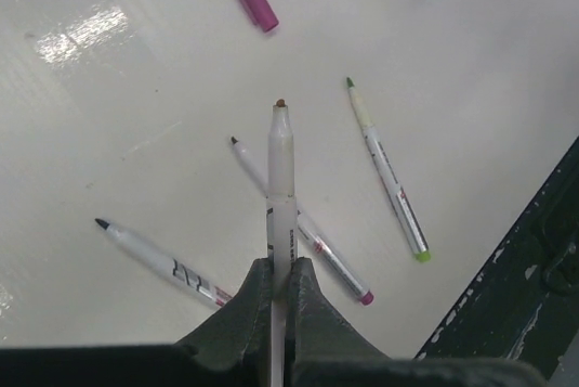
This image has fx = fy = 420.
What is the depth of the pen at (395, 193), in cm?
28.4
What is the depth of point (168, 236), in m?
0.219
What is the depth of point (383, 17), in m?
0.302
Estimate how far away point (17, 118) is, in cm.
19.3
